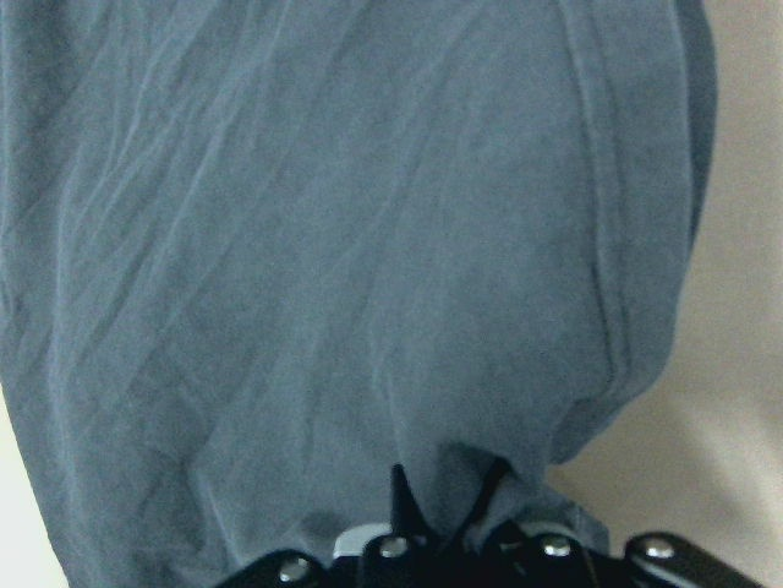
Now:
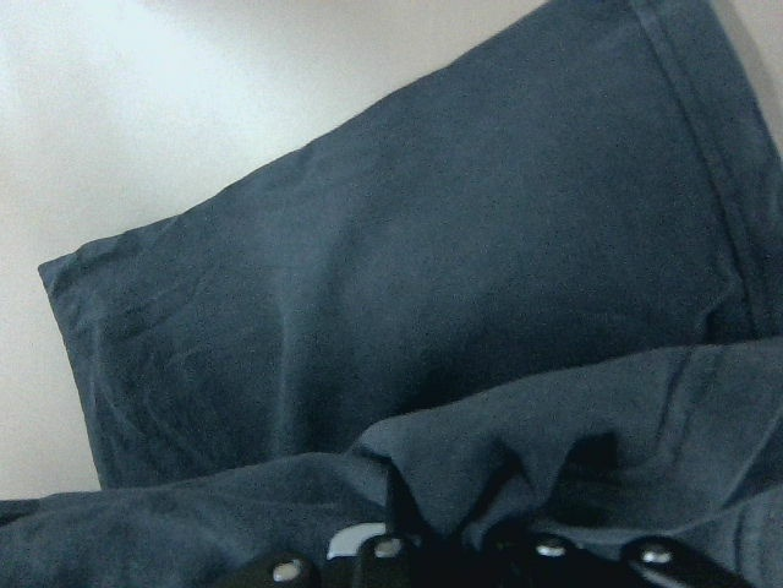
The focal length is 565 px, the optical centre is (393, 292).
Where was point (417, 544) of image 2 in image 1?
on the gripper
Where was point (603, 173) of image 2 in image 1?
out of view
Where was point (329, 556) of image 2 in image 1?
on the gripper
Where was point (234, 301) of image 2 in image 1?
out of view
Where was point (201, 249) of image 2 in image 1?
out of view
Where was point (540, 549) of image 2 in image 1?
on the gripper
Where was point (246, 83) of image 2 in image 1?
out of view
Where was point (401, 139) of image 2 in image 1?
out of view
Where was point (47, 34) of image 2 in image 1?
out of view
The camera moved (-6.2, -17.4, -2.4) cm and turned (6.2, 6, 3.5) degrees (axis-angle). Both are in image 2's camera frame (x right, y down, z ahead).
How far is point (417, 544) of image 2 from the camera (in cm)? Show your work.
Match in image 1: it moves with the camera, so can't triangulate
Depth by eye ≈ 11.4 cm
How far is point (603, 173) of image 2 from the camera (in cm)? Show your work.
Match in image 1: out of view, so can't triangulate
Depth by eye ≈ 23.1 cm
